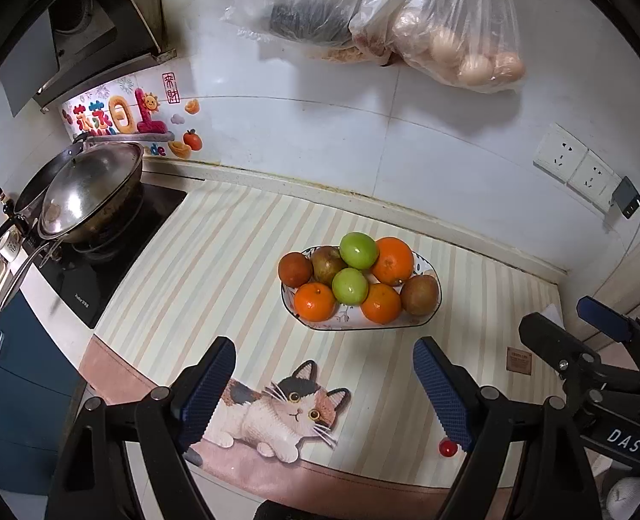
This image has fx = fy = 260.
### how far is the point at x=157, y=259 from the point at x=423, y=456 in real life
24.0 inches

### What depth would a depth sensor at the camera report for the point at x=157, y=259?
18.6 inches

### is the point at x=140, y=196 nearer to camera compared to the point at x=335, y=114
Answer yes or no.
No

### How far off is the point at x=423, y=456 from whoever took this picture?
11.4 inches

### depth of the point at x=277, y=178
21.9 inches

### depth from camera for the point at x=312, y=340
15.7 inches

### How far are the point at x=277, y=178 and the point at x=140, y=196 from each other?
13.2 inches

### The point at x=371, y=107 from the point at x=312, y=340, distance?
15.3 inches

